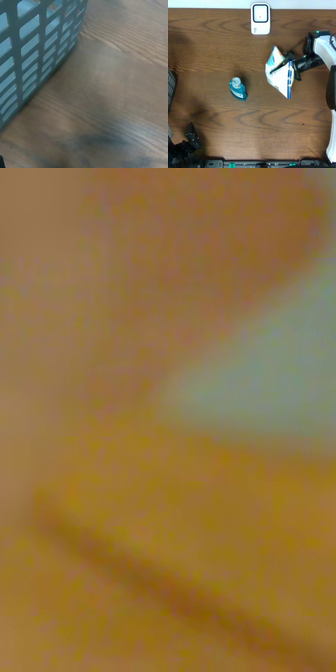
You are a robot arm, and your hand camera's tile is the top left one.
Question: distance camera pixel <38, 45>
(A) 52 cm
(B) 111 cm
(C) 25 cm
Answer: C

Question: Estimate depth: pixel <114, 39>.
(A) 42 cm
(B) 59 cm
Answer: A

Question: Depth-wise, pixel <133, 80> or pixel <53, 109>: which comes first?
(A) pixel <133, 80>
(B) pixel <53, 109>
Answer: B

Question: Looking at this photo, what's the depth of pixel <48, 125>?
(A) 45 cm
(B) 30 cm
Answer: B

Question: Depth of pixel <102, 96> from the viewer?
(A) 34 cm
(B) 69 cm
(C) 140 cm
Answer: A

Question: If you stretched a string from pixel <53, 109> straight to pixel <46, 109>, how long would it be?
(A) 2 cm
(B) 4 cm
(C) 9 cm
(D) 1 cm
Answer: D

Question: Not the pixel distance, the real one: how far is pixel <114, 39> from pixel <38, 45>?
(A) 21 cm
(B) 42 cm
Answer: A

